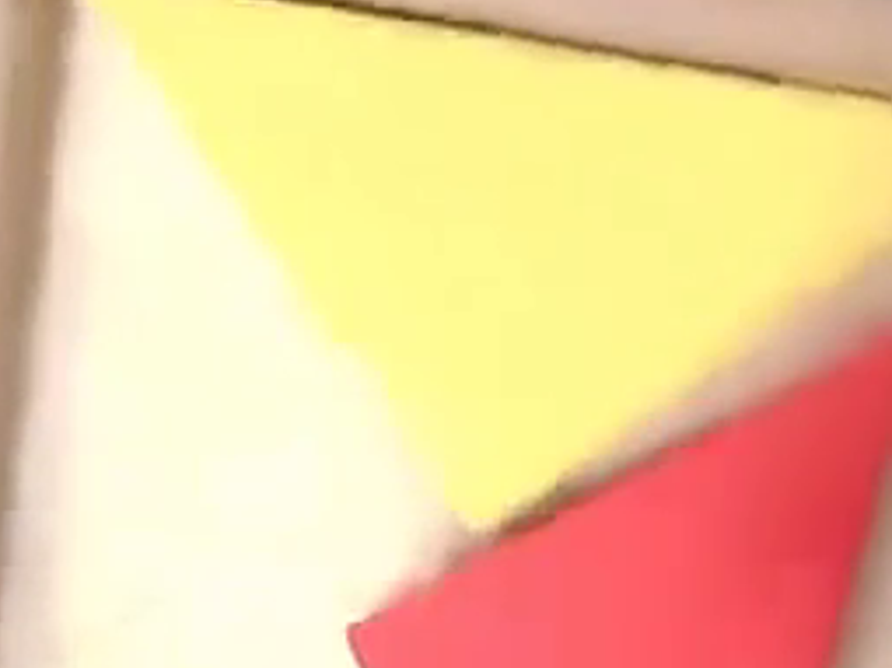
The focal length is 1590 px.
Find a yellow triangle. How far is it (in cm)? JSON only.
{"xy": [540, 232], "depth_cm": 16.4}
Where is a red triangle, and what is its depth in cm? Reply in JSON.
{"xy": [673, 606], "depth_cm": 16.8}
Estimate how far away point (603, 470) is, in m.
0.169
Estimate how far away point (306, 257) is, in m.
0.168
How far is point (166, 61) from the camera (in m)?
0.167
